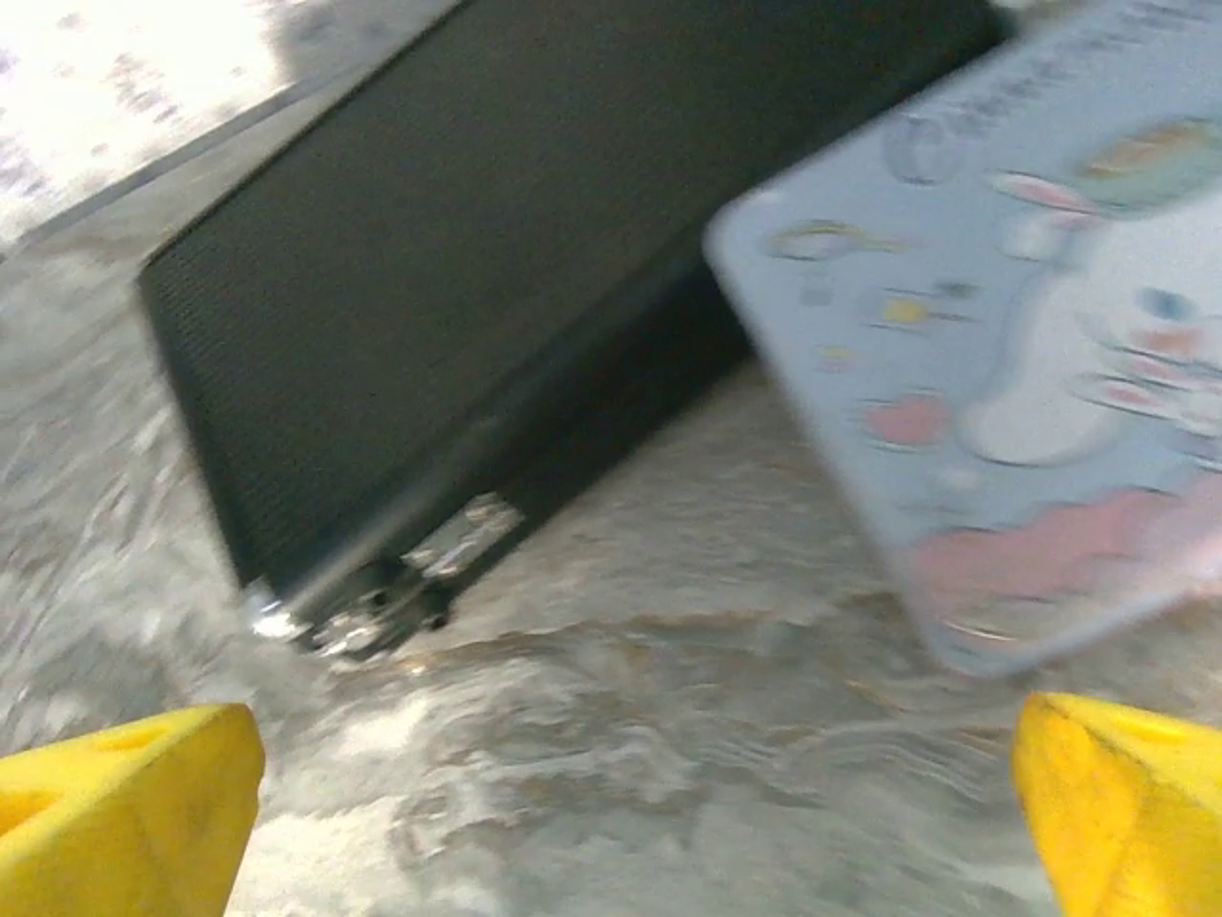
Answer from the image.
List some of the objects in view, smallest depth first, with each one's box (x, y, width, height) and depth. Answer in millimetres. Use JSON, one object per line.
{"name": "blue cartoon card", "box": [706, 0, 516, 674], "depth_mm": 167}
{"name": "black rectangular case", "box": [139, 0, 862, 659], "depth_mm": 241}

